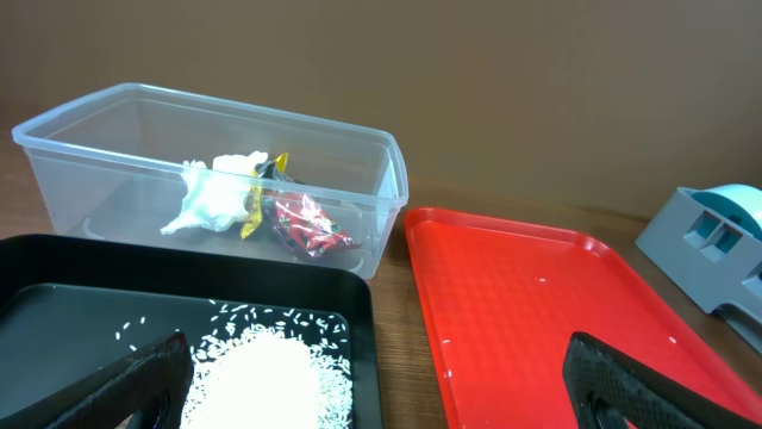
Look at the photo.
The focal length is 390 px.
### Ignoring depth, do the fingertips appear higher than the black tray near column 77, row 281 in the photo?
No.

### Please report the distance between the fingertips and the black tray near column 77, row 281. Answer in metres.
My estimate: 0.309 m.

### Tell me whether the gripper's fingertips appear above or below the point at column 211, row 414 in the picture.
In the picture, the gripper's fingertips are above the point at column 211, row 414.

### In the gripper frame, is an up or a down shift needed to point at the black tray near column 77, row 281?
It's down.

